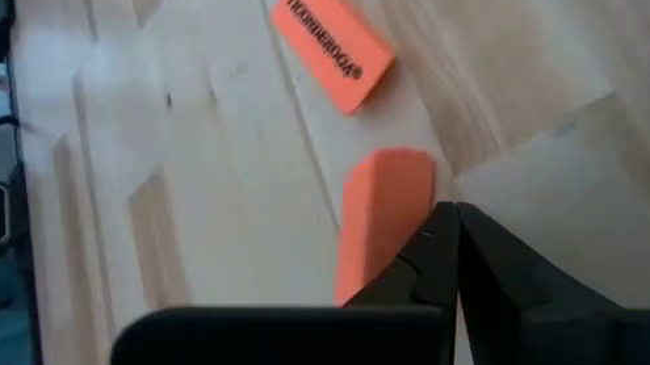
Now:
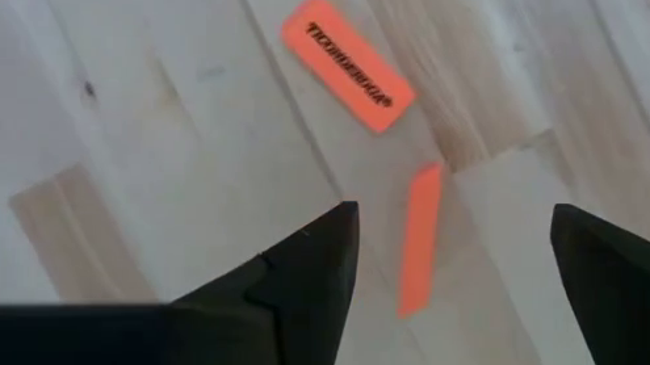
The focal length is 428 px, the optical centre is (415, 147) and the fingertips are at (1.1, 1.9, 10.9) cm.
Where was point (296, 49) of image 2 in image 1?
[281, 27]
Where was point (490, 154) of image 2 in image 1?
[509, 142]
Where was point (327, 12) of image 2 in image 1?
out of view
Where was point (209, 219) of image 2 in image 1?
[225, 224]
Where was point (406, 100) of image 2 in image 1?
[378, 67]
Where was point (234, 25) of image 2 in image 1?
[253, 19]
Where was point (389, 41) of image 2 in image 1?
out of view
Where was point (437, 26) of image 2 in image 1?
out of view
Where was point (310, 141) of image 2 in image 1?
[304, 135]
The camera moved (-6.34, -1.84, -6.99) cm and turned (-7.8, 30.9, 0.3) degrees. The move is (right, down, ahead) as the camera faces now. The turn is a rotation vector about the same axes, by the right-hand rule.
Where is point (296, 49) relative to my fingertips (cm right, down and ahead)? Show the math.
Match in image 1: (281, 27)
Lens distortion: small
Corrected for the turn = (281, 27) rotated by (7.8, -30.9, -0.3) degrees = (-92, -111)
Shift in x = -92 − 296 = -388 px
Pixels from centre = -92 − 415 = -507 px
Depth = (focal length × move right − pixels from centre × move ahead) ÷ shift = (428 × (-6.34) − (-507) × (-6.99)) ÷ (-388) = (-2713.52 − 3543.93) ÷ (-388) = -6257.45 ÷ (-388) = 16.1 cm
Right of the camera = (x − centre x) × depth ÷ focal length = (296 − 415) × 16.1 ÷ 428 = -4.5 cm
Down from the camera = (y − centre y) × depth ÷ focal length = (49 − 147) × 16.1 ÷ 428 = -3.7 cm
From the fingertips = (right, down, depth) − fingertips = (-4.5, -3.7, 16.1) − (1.1, 1.9, 10.9) = (-5.6, -5.6, 5.2) cm
Between the fingers? no
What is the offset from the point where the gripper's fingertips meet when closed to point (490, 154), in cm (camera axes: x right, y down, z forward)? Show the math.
Match in image 1: (509, 142)
Lens distortion: small
Corrected for the turn = (509, 142) rotated by (7.8, -30.9, -0.3) degrees = (271, 81)
Shift in x = 271 − 490 = -219 px
Pixels from centre = 271 − 415 = -144 px
Depth = (focal length × move right − pixels from centre × move ahead) ÷ shift = (428 × (-6.34) − (-144) × (-6.99)) ÷ (-219) = (-2713.52 − 1006.56) ÷ (-219) = -3720.08 ÷ (-219) = 17.0 cm
Right of the camera = (x − centre x) × depth ÷ focal length = (490 − 415) × 17.0 ÷ 428 = 3.0 cm
Down from the camera = (y − centre y) × depth ÷ focal length = (154 − 147) × 17.0 ÷ 428 = 0.3 cm
From the fingertips = (right, down, depth) − fingertips = (3.0, 0.3, 17.0) − (1.1, 1.9, 10.9) = (1.9, -1.6, 6.1) cm
Between the fingers? no
